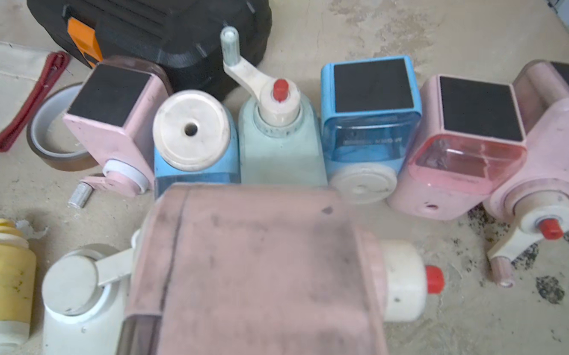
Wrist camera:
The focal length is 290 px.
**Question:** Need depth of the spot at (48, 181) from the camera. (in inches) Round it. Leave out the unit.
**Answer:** 9

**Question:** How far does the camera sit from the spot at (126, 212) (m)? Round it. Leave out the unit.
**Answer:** 0.23

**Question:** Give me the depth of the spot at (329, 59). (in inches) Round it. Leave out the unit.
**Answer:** 13

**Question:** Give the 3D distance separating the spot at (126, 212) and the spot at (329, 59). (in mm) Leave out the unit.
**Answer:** 255

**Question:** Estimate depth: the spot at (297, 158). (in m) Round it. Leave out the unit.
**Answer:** 0.19

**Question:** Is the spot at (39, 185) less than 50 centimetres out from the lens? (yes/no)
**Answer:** yes

